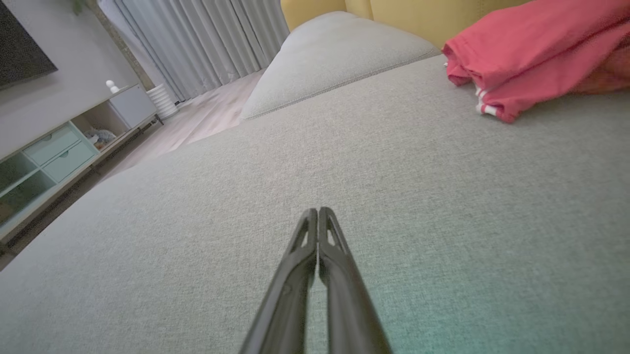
The 3D distance between point (x=411, y=171) and the low cabinet at (x=59, y=152) comes to 249.9cm.
The Euclidean distance from point (x=235, y=299) to point (x=481, y=30) measures 33.8cm.
The low cabinet at (x=59, y=152) has a depth from the camera of 170.6cm.
distance from point (x=97, y=37) to point (x=505, y=105) is roughly 388.4cm
Measured from the camera, point (x=505, y=105) is 18.4cm away.
